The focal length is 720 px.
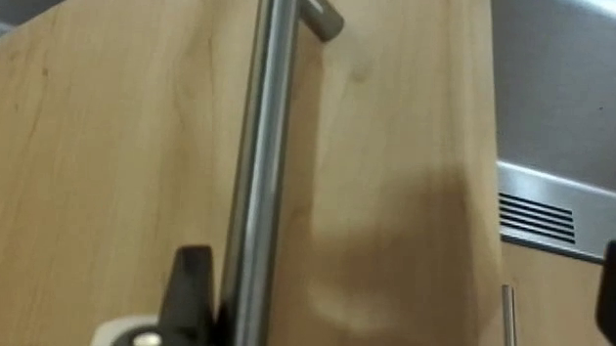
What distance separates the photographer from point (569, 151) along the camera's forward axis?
0.580 metres

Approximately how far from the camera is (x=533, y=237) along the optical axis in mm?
573

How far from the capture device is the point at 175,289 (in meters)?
0.132

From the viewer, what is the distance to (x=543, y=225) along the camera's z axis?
0.579 meters

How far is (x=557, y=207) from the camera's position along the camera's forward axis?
0.592 metres

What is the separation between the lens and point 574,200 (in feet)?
1.967

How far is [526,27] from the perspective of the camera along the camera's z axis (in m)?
0.502

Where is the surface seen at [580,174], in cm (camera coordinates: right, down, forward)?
(22.3, 0.2, 59.9)

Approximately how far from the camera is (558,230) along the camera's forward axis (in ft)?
1.912

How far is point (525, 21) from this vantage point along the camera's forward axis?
19.62 inches
